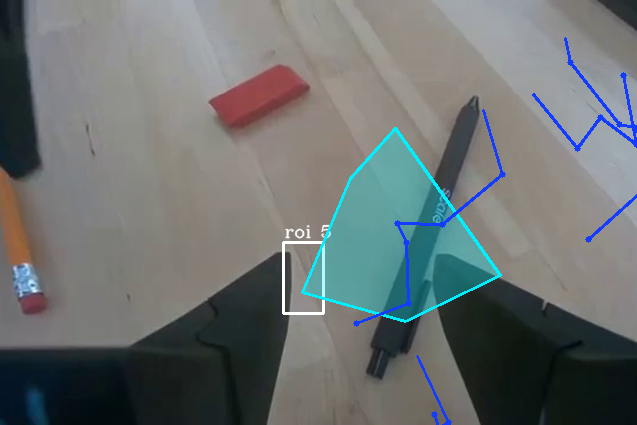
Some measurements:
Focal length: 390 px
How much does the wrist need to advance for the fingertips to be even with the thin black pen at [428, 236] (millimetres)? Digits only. 48
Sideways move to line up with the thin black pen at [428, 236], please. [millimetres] right: 29
